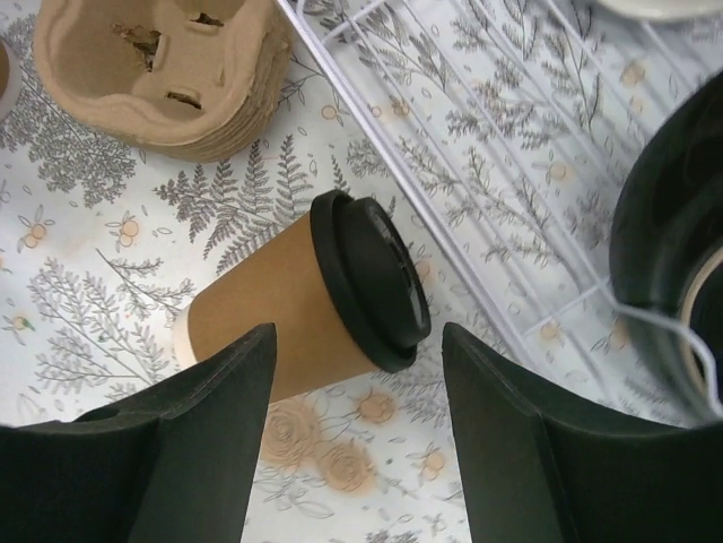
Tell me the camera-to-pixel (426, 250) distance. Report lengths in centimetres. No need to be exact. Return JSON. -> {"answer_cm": 25}
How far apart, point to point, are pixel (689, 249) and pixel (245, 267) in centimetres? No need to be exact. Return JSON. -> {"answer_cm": 18}
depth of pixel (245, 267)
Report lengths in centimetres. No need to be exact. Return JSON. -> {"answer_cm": 20}
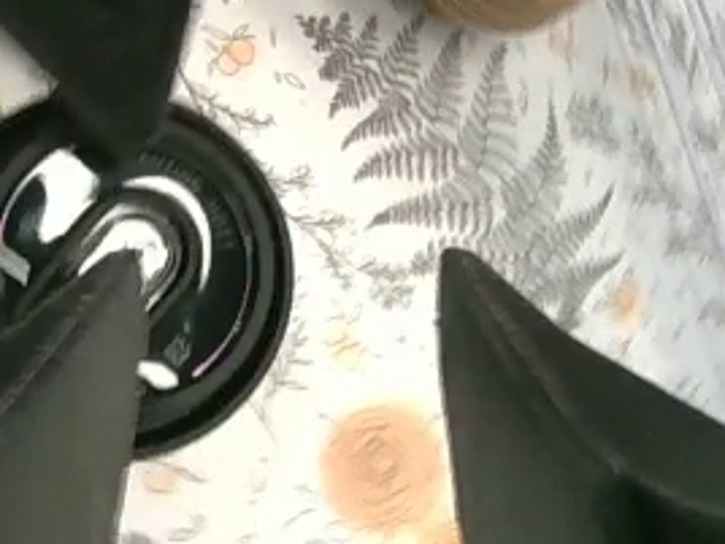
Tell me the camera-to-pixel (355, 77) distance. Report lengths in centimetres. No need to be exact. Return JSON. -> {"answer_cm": 40}
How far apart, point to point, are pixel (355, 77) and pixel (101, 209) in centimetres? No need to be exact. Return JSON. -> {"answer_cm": 18}
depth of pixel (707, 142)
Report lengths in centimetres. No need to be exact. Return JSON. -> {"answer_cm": 46}
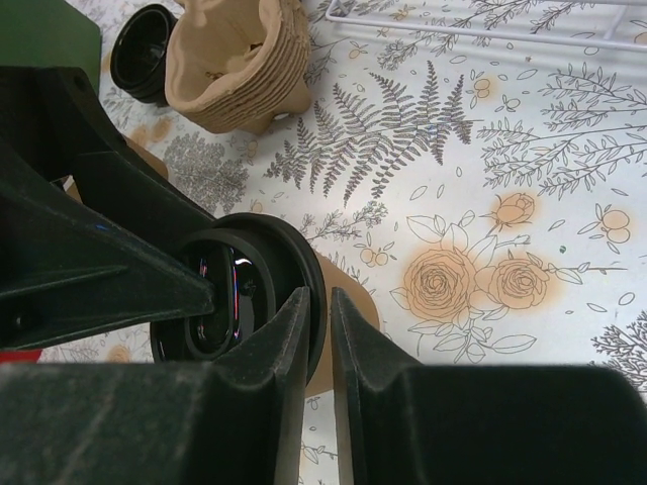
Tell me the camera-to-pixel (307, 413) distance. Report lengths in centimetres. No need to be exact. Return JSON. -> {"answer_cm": 24}
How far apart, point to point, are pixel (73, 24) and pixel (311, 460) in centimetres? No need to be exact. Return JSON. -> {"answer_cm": 60}
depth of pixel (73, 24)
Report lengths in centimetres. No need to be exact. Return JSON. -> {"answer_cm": 52}
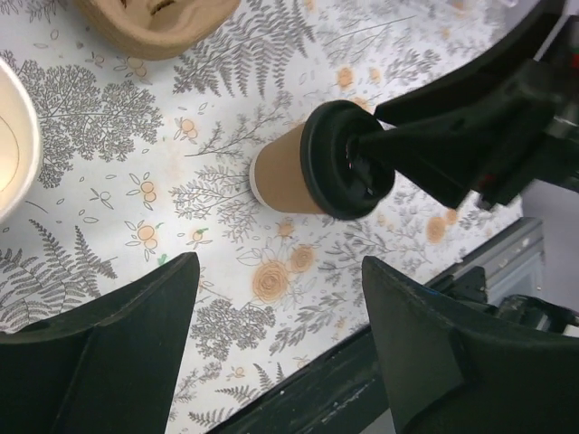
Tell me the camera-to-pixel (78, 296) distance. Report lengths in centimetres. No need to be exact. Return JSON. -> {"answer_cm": 26}
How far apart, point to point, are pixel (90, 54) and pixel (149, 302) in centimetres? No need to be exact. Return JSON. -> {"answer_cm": 24}
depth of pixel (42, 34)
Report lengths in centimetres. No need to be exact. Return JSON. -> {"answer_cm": 24}
